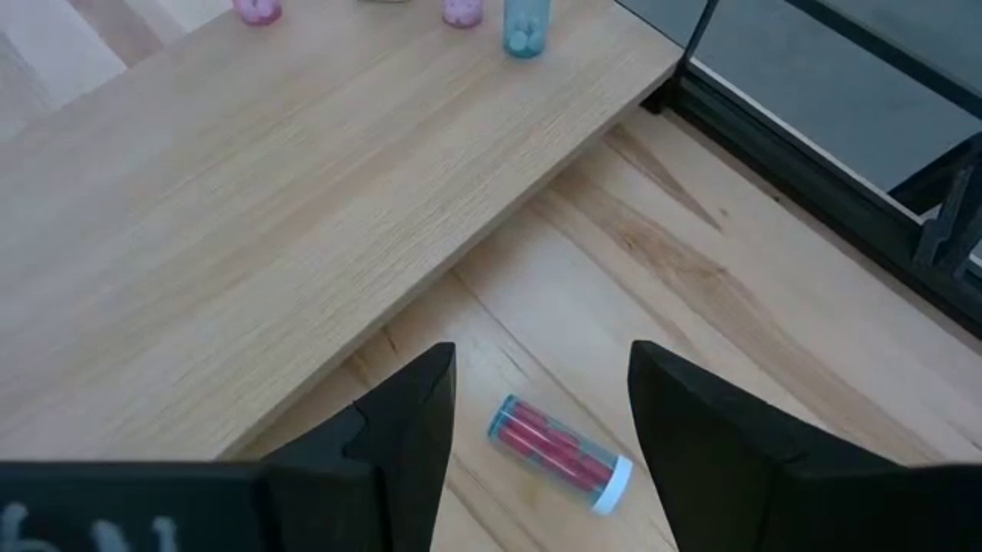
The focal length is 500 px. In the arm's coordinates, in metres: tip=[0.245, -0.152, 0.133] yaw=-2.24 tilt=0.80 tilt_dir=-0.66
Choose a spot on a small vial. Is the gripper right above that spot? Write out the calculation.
Small vial: pixel (591, 469)
Going straight down, the gripper lands at: (526, 440)
Offset right in the picture ~ 0.028 m
Offset up in the picture ~ -0.013 m
Picture right, in the arm's axes = (cos(yaw), sin(yaw)) = (cos(-2.24), sin(-2.24)) = (-0.620, -0.784)
Picture up, in the arm's axes = (-sin(yaw), cos(yaw)) = (0.784, -0.620)
Move = offset right * picture right + offset up * picture up = 0.028 * (-0.620, -0.784) + (-0.013) * (0.784, -0.620) = (-0.028, -0.014) m
New position = tip + move = (0.245, -0.152) + (-0.028, -0.014) = (0.217, -0.166) m
Distance to move = sqrt((-0.028)**2 + (-0.014)**2) = 0.031 m
Lined up (within 0.02 m)? 0.031 >= 0.02, so no
